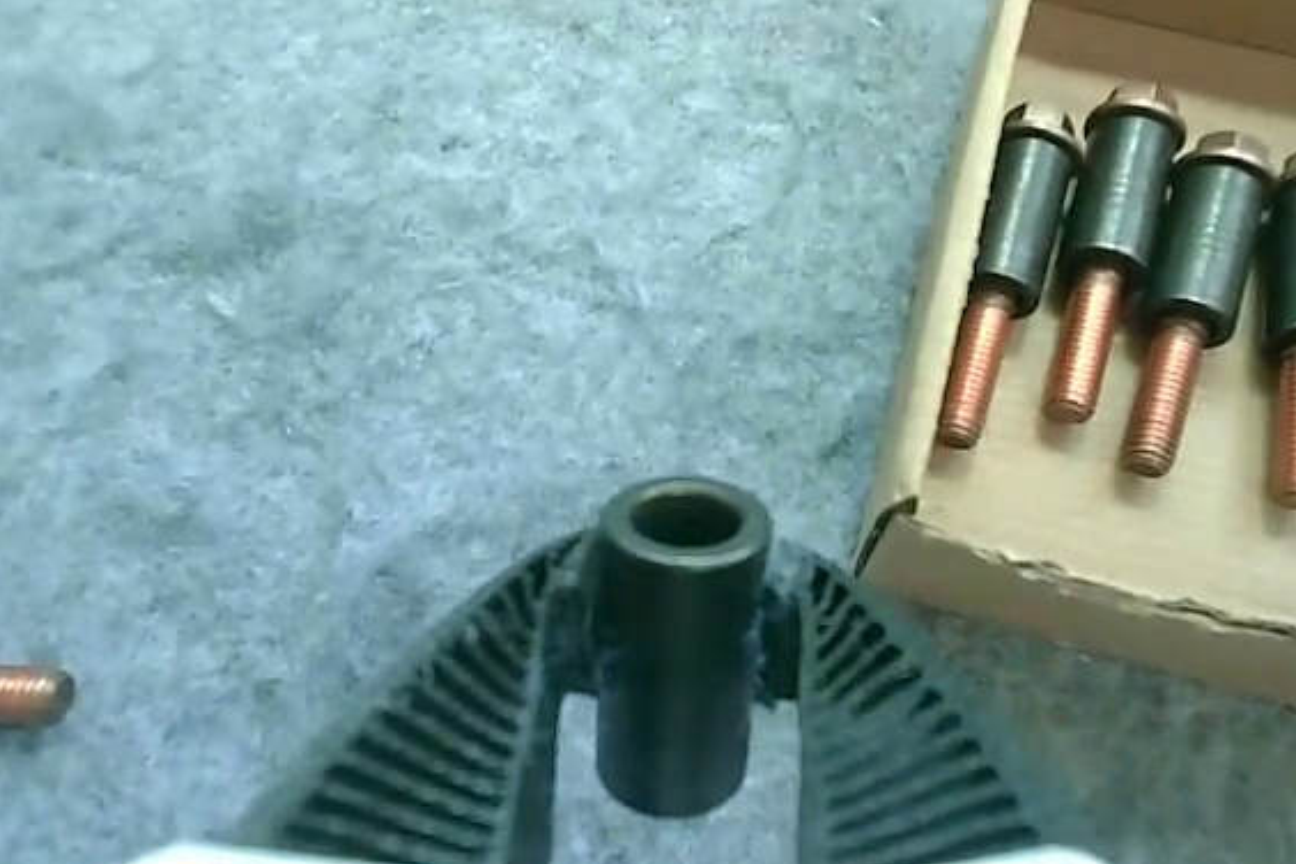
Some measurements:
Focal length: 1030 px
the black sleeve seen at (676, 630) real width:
1.9cm
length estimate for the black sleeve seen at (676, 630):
4.0cm
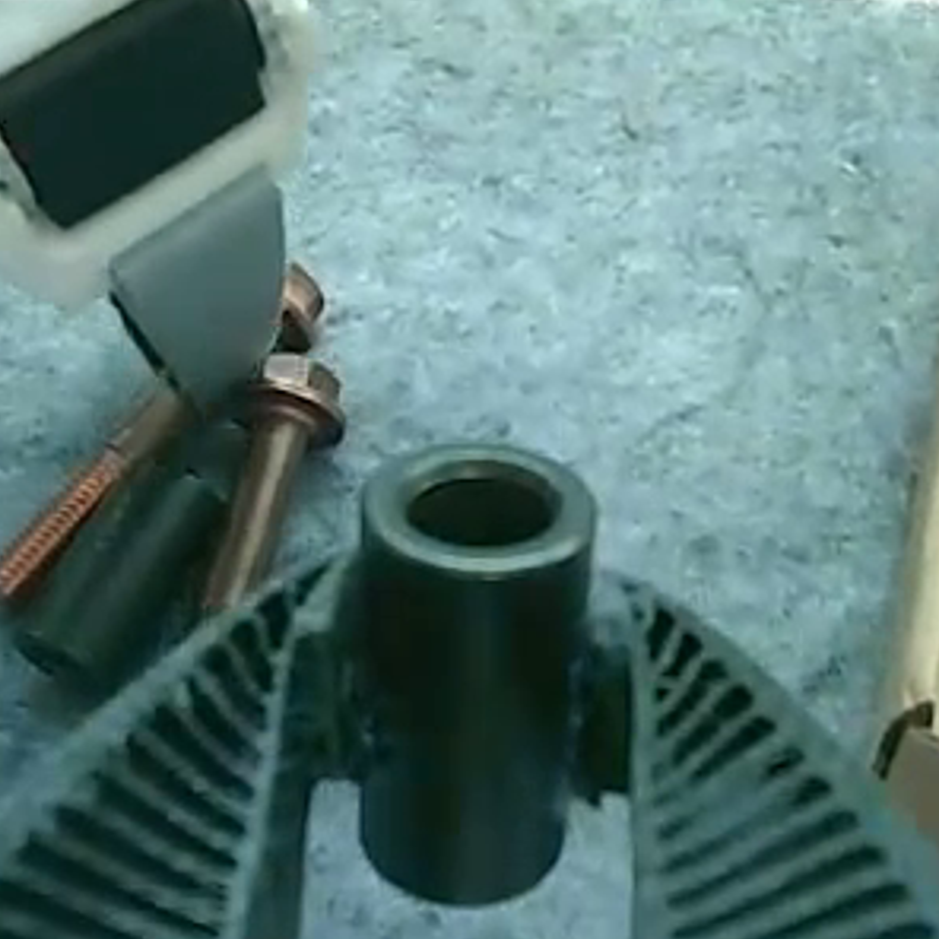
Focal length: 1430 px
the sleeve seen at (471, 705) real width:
1.8cm
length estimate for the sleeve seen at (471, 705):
3.9cm
